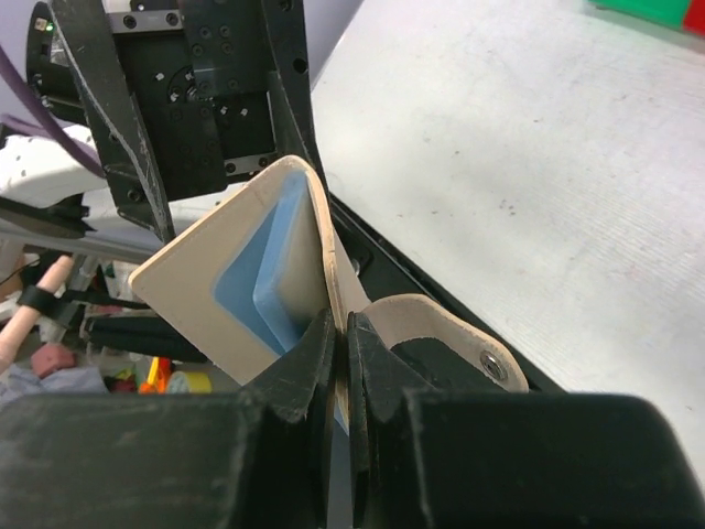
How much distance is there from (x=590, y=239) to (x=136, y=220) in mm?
402

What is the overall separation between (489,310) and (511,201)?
0.12m

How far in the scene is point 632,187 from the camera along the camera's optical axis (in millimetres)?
409

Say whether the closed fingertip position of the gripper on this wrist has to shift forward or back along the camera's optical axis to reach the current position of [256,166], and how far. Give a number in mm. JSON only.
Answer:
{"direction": "forward", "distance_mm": 103}

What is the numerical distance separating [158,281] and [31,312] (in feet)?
2.57

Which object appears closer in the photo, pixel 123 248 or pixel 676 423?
pixel 676 423

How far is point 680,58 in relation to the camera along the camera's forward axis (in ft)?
1.32

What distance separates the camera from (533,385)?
43.4 centimetres

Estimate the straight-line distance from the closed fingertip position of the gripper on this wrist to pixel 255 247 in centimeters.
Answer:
4.9

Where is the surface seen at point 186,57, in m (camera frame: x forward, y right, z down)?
(0.216, -0.082, -0.103)

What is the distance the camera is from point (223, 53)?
0.22m

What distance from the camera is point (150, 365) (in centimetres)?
91.4

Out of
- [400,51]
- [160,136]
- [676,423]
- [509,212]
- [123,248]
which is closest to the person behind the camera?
[160,136]

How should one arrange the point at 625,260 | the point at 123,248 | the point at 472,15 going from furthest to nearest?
the point at 123,248
the point at 472,15
the point at 625,260

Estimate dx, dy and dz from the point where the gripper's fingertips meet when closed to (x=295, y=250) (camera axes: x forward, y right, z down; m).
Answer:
(0.006, -0.017, -0.023)

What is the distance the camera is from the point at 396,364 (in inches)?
3.69

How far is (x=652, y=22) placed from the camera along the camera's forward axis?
1.393 ft

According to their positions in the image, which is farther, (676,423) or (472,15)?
(472,15)

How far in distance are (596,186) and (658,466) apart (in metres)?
0.47

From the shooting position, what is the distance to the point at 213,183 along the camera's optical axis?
0.24m

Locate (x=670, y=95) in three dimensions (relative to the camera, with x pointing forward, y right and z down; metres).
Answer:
(0.403, 0.301, -0.158)

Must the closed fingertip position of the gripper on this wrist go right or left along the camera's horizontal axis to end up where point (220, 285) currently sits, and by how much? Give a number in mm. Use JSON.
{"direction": "left", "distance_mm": 48}

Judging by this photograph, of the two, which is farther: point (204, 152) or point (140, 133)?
point (204, 152)

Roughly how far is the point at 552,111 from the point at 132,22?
427 mm

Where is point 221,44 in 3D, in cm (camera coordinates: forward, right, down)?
(21.9, -6.5, -11.1)

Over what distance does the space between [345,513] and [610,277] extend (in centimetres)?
41.8

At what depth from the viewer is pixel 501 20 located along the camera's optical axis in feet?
1.77
